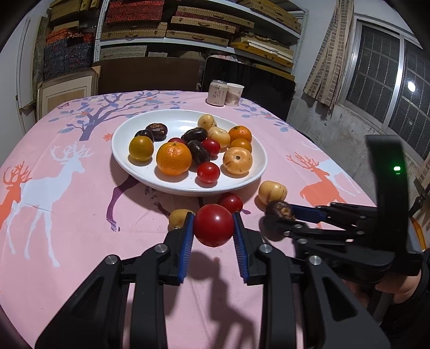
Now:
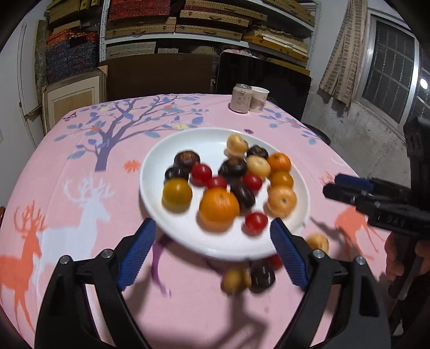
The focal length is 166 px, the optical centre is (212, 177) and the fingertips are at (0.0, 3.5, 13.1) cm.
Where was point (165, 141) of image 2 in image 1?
[140, 116]
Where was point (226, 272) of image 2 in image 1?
[173, 211]
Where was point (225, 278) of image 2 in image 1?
[171, 215]
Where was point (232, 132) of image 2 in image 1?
[201, 114]
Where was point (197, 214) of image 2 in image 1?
[157, 167]
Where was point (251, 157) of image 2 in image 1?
[213, 127]
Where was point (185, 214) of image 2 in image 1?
[147, 165]
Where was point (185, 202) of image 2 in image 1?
[147, 154]
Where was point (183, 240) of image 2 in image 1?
[141, 177]
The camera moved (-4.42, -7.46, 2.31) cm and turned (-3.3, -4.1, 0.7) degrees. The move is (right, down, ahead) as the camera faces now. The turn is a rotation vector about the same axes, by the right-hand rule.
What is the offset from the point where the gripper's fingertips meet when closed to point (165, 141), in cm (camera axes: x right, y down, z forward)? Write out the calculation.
Match in image 1: (140, 116)
Lens distortion: too large to triangulate
Depth by eye ≈ 26.9 cm
Right of the camera ≈ -7.9 cm
Down from the camera ≈ -6.1 cm
From the fingertips = (right, down, depth) - fingertips = (-7.9, -6.1, 26.9) - (0.0, 3.5, 13.1) = (-7.9, -9.6, 13.8) cm
Between the fingers? no
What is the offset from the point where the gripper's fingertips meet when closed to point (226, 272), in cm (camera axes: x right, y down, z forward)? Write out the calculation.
Match in image 1: (173, 211)
Lens distortion: too large to triangulate
Depth by eye ≈ 15.7 cm
Right of the camera ≈ 1.5 cm
Down from the camera ≈ 10.4 cm
From the fingertips = (right, down, depth) - fingertips = (1.5, 10.4, 15.7) - (0.0, 3.5, 13.1) = (1.5, 6.9, 2.6) cm
Between the fingers? no
